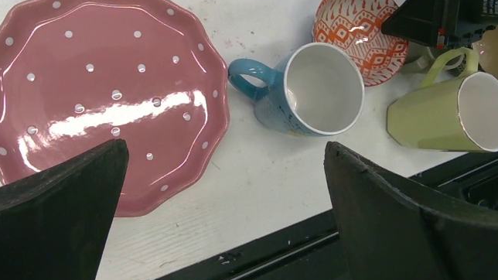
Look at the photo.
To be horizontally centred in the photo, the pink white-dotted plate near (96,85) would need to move right.
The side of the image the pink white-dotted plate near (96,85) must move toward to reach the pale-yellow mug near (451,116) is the right.
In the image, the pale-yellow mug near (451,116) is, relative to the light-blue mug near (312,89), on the right.
